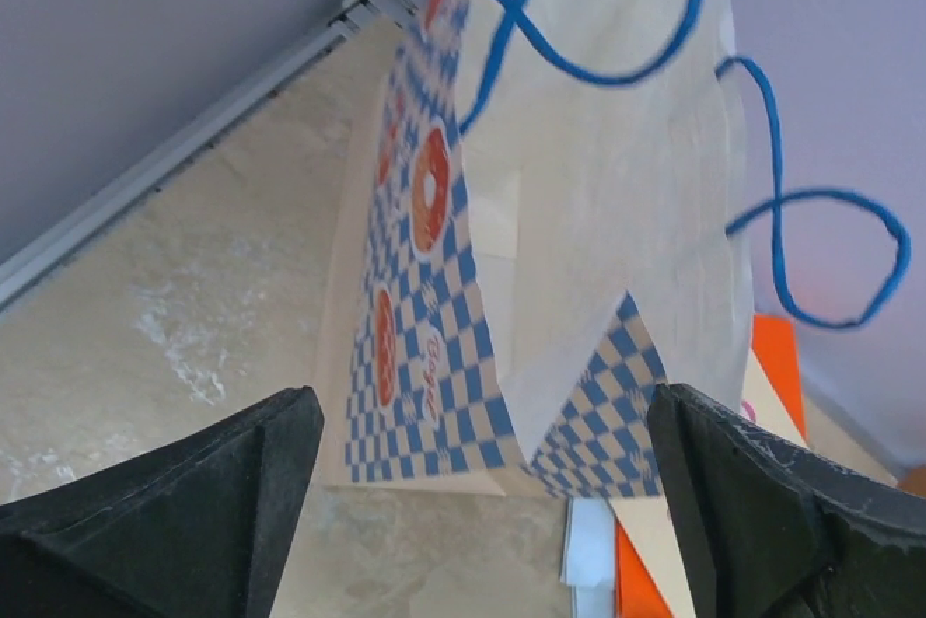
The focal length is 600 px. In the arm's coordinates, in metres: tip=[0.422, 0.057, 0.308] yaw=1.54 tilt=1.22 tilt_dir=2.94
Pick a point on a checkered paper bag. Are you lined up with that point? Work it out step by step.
Checkered paper bag: pixel (541, 269)
Where the gripper would land if lowered straight down: (354, 453)
Offset right in the picture ≈ 0.162 m
Offset up in the picture ≈ 0.166 m
Picture right, in the arm's axes = (cos(yaw), sin(yaw)) = (cos(1.54), sin(1.54)) = (0.031, 1.000)
Picture up, in the arm's axes = (-sin(yaw), cos(yaw)) = (-1.000, 0.031)
Move = offset right × picture right + offset up × picture up = 0.162 × (0.031, 1.000) + 0.166 × (-1.000, 0.031) = (-0.161, 0.167) m
Target = tip + move = (0.422, 0.057) + (-0.161, 0.167) = (0.261, 0.224) m
Distance to move = √((-0.161)² + 0.167²) = 0.232 m
Lined up (within 0.02 m)? 0.232 ≥ 0.02, so no
